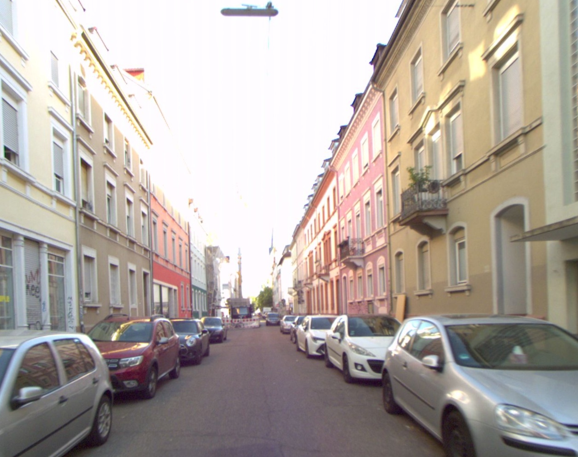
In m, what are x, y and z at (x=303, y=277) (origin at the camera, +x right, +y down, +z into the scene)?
(1.62, 6.49, 55.00)

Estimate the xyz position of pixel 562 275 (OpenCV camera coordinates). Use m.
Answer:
(5.27, 0.98, 8.66)

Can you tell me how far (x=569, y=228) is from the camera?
7249 mm

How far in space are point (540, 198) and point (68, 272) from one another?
12.9 meters

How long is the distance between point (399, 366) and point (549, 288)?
516cm

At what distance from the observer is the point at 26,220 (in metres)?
10.7

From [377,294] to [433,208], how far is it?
7351 mm

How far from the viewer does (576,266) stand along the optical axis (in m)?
8.34

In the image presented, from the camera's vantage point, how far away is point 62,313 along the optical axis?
501 inches

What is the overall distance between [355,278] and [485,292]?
570 inches

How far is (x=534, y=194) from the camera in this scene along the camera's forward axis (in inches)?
382

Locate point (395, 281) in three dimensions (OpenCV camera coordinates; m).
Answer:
(4.51, 2.39, 18.51)

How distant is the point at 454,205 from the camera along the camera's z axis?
526 inches

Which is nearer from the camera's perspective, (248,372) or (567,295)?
(567,295)

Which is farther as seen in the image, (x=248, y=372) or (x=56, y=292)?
(x=56, y=292)

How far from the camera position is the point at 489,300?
11.1m

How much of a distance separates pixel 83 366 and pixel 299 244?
5438 cm

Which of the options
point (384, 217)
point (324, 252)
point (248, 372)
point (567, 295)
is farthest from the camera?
point (324, 252)

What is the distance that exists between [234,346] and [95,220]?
927 centimetres

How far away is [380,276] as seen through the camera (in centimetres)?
2090

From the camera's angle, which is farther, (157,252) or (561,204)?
(157,252)

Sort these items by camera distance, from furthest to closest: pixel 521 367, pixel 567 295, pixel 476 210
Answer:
pixel 476 210, pixel 567 295, pixel 521 367

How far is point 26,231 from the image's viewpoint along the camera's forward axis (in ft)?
34.9
